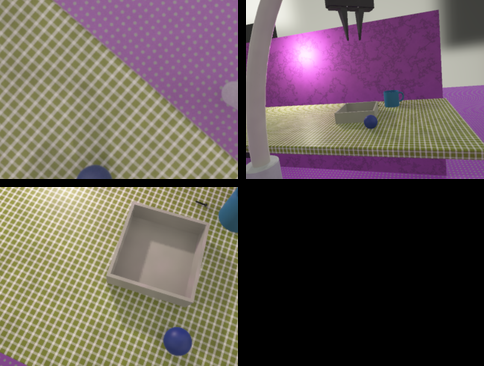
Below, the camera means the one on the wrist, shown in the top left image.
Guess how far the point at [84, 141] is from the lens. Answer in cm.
~51.1 cm
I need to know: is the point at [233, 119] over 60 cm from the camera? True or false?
true
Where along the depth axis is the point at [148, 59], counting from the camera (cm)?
~114.1 cm
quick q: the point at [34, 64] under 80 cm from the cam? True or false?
true
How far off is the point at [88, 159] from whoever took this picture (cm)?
~51.3 cm
